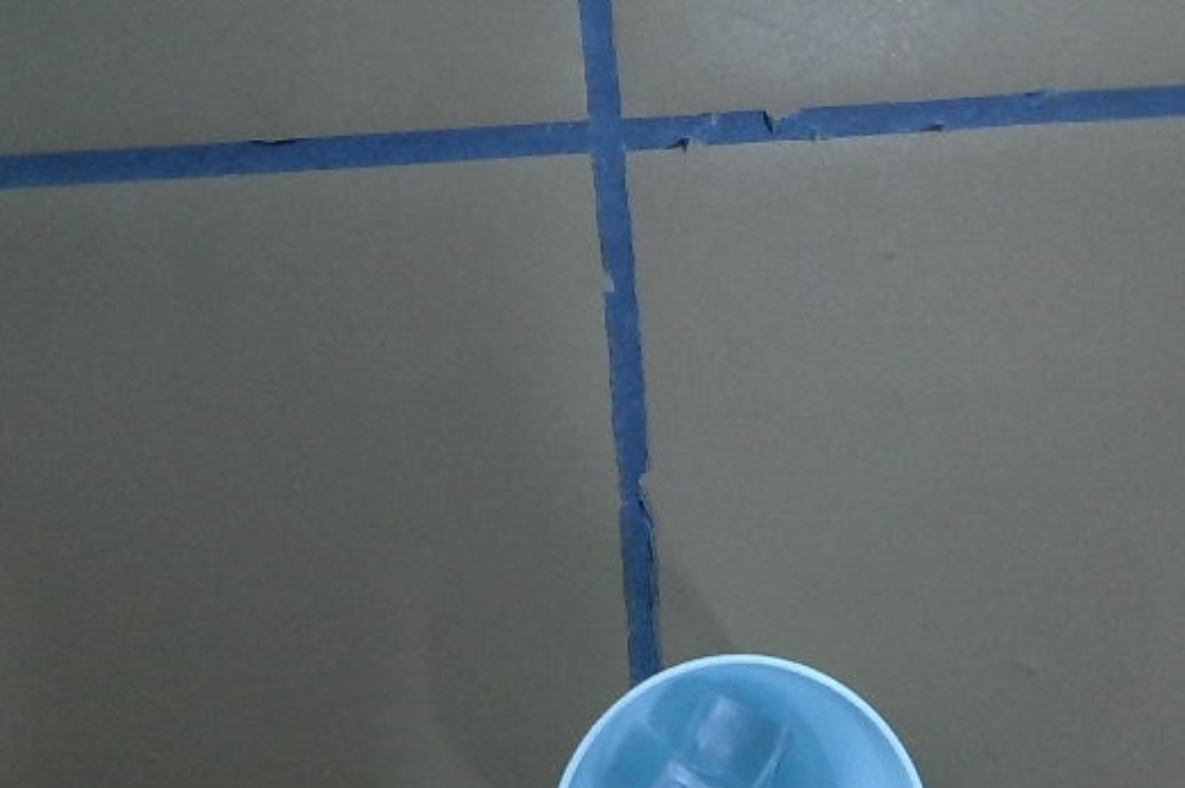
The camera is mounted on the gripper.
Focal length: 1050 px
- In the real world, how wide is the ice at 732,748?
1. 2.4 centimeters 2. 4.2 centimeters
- 1
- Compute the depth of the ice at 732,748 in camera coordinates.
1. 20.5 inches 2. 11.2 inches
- 2
